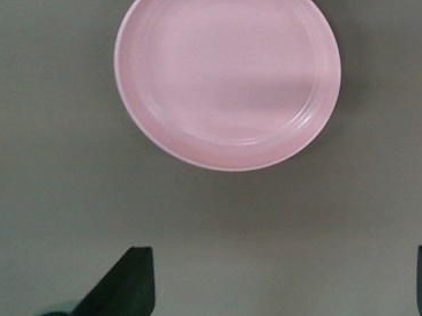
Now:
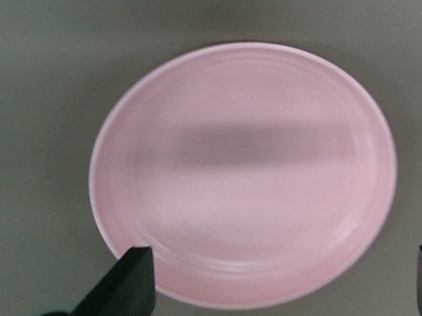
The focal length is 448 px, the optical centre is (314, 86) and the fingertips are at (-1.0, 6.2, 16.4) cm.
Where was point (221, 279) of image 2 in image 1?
[217, 150]
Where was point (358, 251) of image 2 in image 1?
[317, 132]
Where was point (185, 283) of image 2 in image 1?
[190, 151]
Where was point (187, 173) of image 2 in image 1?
[186, 67]
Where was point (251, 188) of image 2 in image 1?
[234, 80]
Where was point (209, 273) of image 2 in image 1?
[208, 146]
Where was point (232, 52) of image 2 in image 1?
out of view
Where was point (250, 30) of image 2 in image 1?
out of view
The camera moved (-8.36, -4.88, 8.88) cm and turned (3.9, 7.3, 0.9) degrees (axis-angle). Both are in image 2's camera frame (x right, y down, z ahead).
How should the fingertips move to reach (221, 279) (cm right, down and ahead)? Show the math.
Same point in image 1: (217, 150)
Lens distortion: small
Corrected for the turn = (217, 150) rotated by (-3.9, -7.3, -0.9) degrees = (155, 187)
Disparity in y = 187 - 279 = -92 px
Pixels from centre = 187 - 86 = 101 px
Depth = (focal length × move down - pixels from centre × move ahead) / disparity = (448 × (-4.88) - 101 × 8.88) / (-92) = (-2186.24 - 896.88) / (-92) = -3083.12 / (-92) = 33.5 cm
Right of the camera = (x - centre x) × depth / focal length = (221 - 314) × 33.5 / 448 = -7.0 cm
Down from the camera = (y - centre y) × depth / focal length = (279 - 86) × 33.5 / 448 = 14.4 cm
Offset = (right, down, depth) - fingertips = (-7.0, 14.4, 33.5) - (-1.0, 6.2, 16.4) = (-6.0, 8.2, 17.1) cm
Between the fingers? no
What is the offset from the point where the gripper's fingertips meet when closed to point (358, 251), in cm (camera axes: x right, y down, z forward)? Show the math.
Same point in image 1: (317, 132)
Lens distortion: small
Corrected for the turn = (317, 132) rotated by (-3.9, -7.3, -0.9) degrees = (260, 164)
Disparity in x = 260 - 358 = -98 px
Pixels from centre = 260 - 314 = -54 px
Depth = (focal length × move right - pixels from centre × move ahead) / disparity = (448 × (-8.36) - (-54) × 8.88) / (-98) = (-3745.28 - (-479.52)) / (-98) = -3265.76 / (-98) = 33.3 cm
Right of the camera = (x - centre x) × depth / focal length = (358 - 314) × 33.3 / 448 = 3.3 cm
Down from the camera = (y - centre y) × depth / focal length = (251 - 86) × 33.3 / 448 = 12.3 cm
Offset = (right, down, depth) - fingertips = (3.3, 12.3, 33.3) - (-1.0, 6.2, 16.4) = (4.3, 6.1, 16.9) cm
Between the fingers? no
